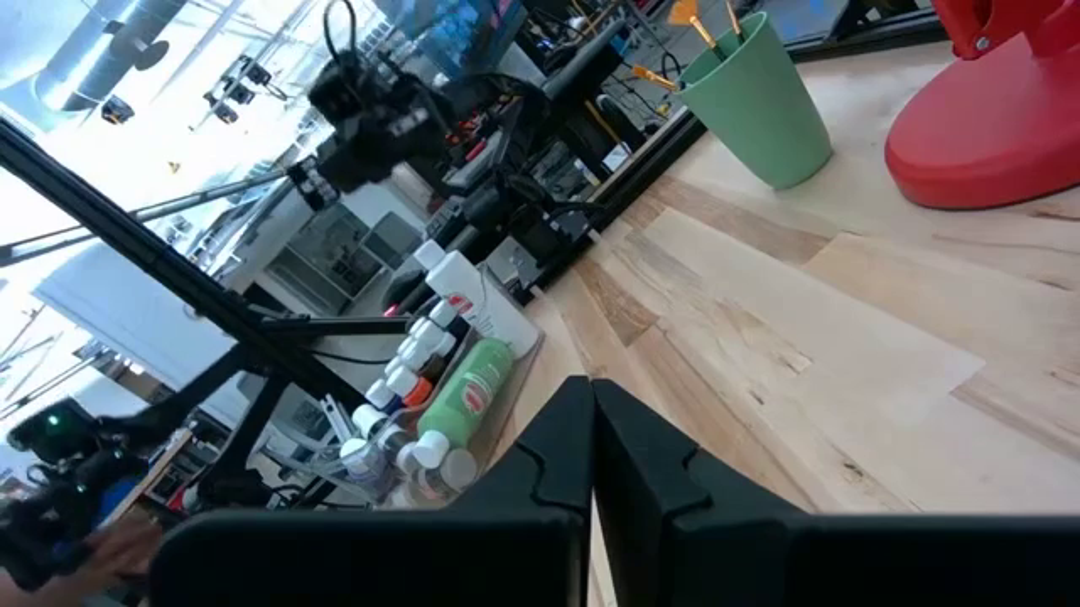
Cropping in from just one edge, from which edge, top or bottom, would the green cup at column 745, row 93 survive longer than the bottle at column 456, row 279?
bottom
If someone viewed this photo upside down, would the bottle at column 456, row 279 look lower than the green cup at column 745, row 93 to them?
no
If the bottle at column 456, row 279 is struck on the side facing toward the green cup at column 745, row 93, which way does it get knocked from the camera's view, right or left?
left
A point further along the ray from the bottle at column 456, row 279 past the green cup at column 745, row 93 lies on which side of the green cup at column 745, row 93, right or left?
right
